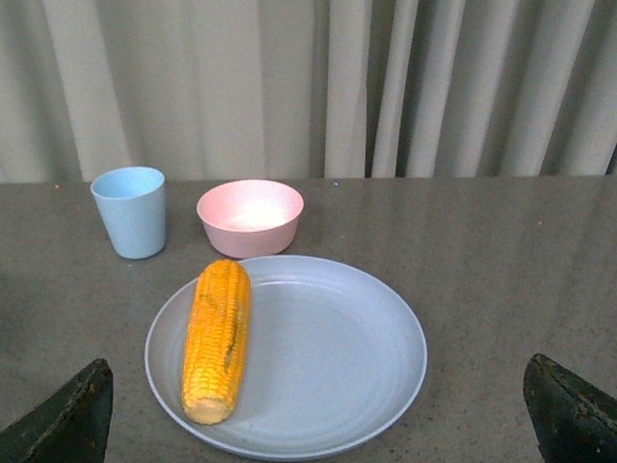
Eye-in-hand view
Q: After turning this image 90 degrees to the right, is the corn in the top or bottom half?
A. bottom
B. top
A: B. top
Q: Should someone who says the corn appears right of the gripper in the wrist camera view be corrected?
A. yes
B. no
A: A. yes
